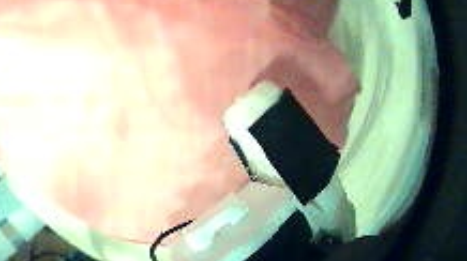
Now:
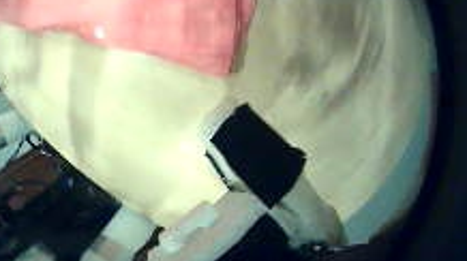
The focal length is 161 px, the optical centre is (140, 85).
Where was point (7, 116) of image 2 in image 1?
[21, 216]
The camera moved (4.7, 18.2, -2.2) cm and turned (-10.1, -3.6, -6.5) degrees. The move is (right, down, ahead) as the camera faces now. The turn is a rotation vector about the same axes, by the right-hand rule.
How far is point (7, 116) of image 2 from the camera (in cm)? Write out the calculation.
Match in image 1: (21, 216)
Lens distortion: too large to triangulate
Depth by eye ~ 40.8 cm
